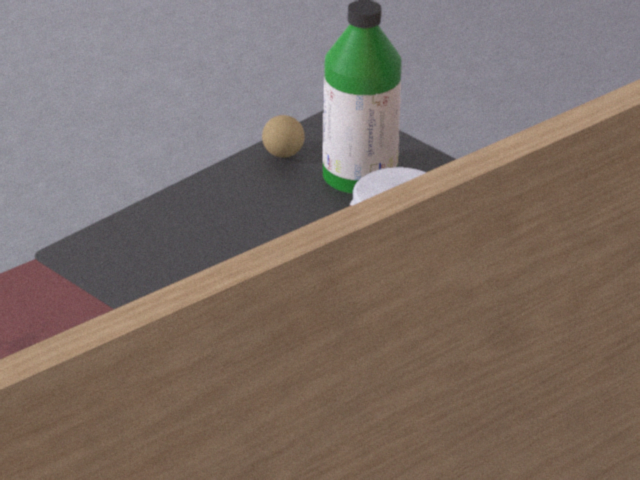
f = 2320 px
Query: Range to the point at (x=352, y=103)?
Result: Around 208 cm.
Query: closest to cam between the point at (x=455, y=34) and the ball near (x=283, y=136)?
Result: The ball near (x=283, y=136).
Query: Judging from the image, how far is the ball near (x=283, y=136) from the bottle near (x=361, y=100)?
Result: Around 11 cm.
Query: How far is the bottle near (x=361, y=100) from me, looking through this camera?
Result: Around 208 cm.
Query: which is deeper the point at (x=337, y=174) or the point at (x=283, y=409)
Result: The point at (x=337, y=174).
